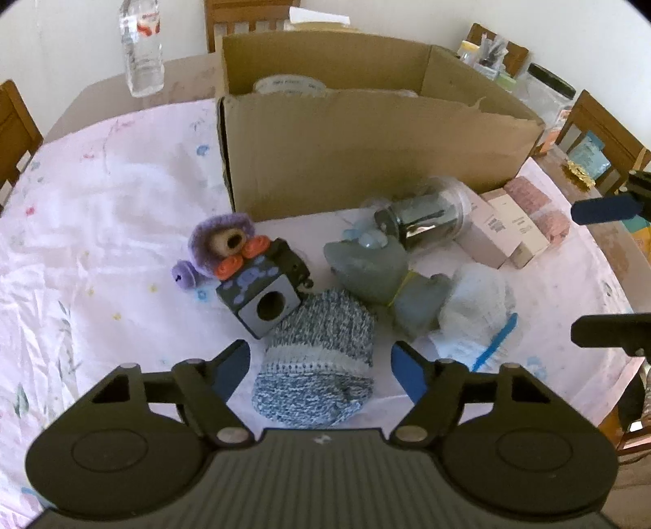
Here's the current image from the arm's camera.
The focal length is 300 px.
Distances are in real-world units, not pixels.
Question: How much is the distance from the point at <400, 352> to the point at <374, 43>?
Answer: Around 37.4 cm

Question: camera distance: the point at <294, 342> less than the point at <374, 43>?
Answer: Yes

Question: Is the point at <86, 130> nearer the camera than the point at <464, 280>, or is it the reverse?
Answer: The point at <464, 280>

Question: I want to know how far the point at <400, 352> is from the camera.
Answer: Around 13.1 cm

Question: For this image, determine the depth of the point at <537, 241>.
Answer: Around 22.9 cm

